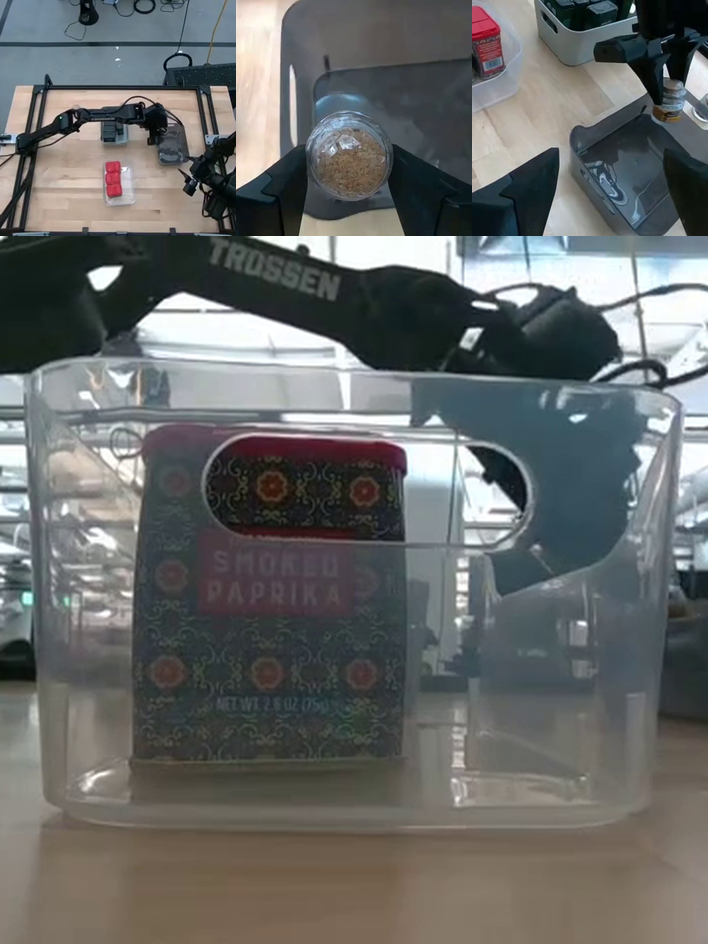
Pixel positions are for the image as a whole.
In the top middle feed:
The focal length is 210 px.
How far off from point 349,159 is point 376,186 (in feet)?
0.053

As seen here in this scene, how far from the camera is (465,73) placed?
0.723ft

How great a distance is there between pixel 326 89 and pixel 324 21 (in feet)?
0.216

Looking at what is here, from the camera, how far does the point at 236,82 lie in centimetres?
20.8

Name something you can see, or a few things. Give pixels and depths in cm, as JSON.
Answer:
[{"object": "round jar", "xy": [349, 154], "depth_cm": 8.8}]

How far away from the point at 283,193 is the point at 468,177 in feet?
0.570

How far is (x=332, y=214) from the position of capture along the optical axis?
169 mm

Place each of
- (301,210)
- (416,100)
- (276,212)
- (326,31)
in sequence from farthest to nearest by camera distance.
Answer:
1. (416,100)
2. (326,31)
3. (301,210)
4. (276,212)

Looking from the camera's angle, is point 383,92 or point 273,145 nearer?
point 273,145

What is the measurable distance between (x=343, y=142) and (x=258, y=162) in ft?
0.415

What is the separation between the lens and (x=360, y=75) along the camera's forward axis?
0.702 ft

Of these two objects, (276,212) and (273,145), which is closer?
(276,212)

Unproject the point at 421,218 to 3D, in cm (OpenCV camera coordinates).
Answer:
(2.3, 3.4, 7.4)

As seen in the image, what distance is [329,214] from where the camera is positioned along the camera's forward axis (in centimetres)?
16.9

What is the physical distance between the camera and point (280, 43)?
0.744 feet

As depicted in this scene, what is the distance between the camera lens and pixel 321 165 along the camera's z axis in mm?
89

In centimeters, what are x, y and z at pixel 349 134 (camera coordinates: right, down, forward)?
(-0.2, 0.7, 9.0)

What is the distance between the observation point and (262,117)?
0.196m
